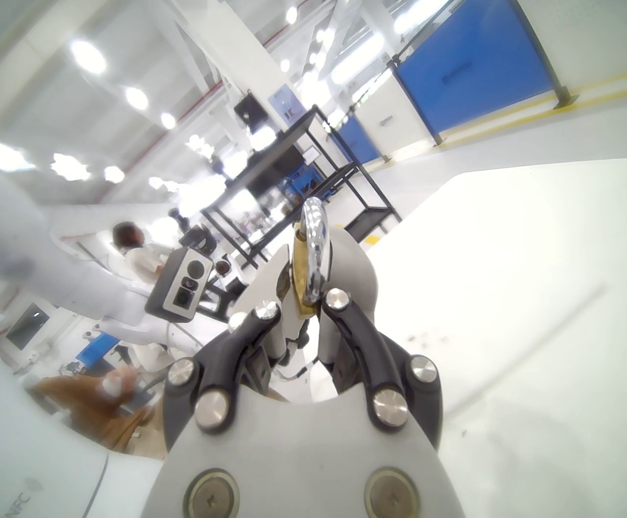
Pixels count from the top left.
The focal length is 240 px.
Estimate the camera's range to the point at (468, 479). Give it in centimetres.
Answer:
18.4 centimetres
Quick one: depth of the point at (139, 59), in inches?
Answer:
125.1 inches
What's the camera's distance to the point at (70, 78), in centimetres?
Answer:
265.5 centimetres
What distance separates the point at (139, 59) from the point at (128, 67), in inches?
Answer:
8.2 inches
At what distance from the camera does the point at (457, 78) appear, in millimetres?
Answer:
2150 millimetres
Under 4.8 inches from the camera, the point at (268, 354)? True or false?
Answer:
true
